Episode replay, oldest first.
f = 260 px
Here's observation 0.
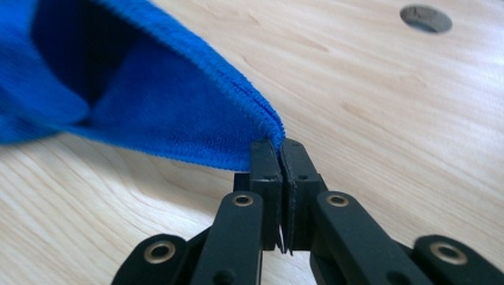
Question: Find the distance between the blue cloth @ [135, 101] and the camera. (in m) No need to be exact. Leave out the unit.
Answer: 0.18

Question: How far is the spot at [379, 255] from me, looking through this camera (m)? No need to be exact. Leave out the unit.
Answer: 0.05

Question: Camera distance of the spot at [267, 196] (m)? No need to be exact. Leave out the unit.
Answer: 0.08

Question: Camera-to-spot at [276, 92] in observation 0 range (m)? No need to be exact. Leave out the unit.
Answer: 0.20

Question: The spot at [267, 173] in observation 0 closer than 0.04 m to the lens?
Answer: nope

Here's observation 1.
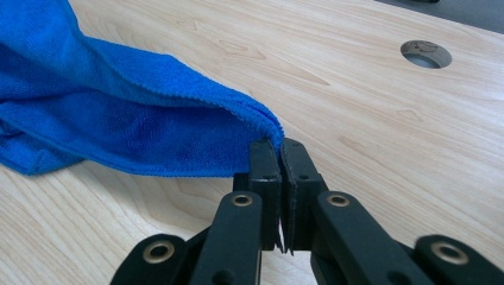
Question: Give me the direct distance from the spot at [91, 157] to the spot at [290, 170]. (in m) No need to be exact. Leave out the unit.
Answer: 0.16

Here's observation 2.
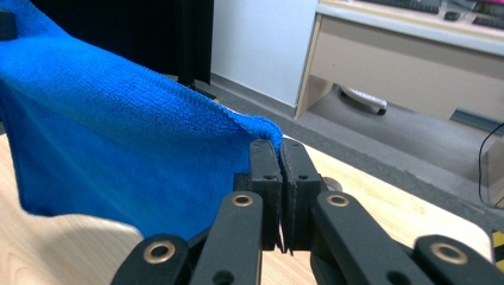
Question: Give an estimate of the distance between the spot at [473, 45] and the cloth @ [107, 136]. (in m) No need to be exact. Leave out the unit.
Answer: 1.40

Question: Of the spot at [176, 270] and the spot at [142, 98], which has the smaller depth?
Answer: spot at [176, 270]

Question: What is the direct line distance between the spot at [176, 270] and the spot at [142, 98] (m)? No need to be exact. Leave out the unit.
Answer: 0.12

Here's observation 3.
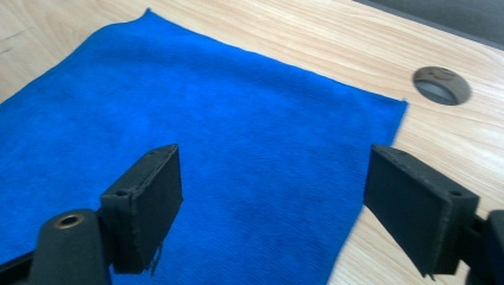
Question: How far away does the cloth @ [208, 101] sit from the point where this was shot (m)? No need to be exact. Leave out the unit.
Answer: 0.23

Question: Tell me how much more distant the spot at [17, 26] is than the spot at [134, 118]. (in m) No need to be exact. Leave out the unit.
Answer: 0.08

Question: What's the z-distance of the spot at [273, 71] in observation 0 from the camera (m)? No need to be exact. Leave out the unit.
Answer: 0.21

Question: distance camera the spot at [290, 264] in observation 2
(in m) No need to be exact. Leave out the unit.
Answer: 0.35

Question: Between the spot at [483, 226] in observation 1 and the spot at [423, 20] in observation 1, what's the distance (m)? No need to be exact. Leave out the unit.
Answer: 0.25

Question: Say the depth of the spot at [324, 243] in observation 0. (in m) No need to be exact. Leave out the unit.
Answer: 0.07

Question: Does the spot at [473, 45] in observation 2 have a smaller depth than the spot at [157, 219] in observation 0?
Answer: nope

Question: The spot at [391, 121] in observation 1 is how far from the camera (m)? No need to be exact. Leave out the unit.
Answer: 0.22

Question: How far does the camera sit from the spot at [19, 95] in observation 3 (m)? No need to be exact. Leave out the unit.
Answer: 0.23

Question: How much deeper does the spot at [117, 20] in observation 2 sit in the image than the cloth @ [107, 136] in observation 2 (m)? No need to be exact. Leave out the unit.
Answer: 1.27

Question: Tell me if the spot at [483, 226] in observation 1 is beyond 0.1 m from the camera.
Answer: yep

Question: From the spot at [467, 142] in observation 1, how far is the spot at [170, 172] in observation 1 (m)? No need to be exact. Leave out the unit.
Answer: 0.23

